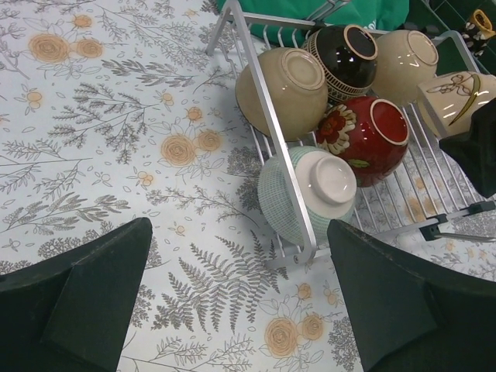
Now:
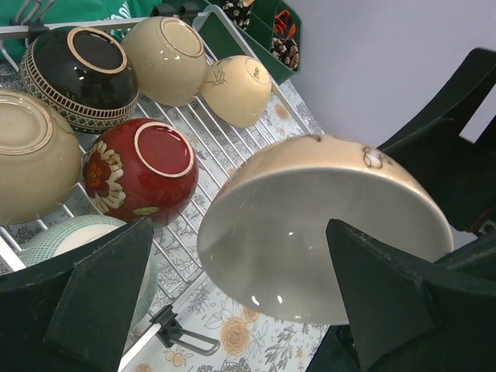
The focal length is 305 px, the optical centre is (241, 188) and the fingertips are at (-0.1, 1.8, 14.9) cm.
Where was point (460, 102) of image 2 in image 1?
out of view
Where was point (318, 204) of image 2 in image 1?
out of view
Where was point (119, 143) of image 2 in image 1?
[357, 107]
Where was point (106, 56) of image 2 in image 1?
[365, 47]
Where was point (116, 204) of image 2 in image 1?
[338, 151]
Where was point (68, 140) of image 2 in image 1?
[324, 96]
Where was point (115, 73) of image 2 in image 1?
[368, 59]
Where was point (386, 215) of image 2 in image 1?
out of view
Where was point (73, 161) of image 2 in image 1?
[320, 112]
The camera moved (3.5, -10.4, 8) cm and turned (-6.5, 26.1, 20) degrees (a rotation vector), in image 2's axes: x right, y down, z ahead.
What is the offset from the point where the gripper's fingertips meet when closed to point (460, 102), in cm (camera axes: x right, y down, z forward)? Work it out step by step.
In image 1: out of view, so can't triangulate
Depth ≈ 17.9 cm
Right of the camera ≈ 13.1 cm
Down from the camera ≈ -5.1 cm
From the fingertips = (right, down, depth) - fingertips = (13.1, -5.1, 17.9) - (-0.1, 1.8, 14.9) = (13.2, -6.9, 3.0) cm
Between the fingers? no
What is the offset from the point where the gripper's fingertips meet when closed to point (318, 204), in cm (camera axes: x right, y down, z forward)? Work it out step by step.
In image 1: out of view, so can't triangulate
Depth ≈ 17.9 cm
Right of the camera = (x - centre x) × depth / focal length = (318 - 241) × 17.9 / 305 = 4.5 cm
Down from the camera = (y - centre y) × depth / focal length = (204 - 188) × 17.9 / 305 = 0.9 cm
From the fingertips = (right, down, depth) - fingertips = (4.5, 0.9, 17.9) - (-0.1, 1.8, 14.9) = (4.6, -0.9, 3.0) cm
Between the fingers? no
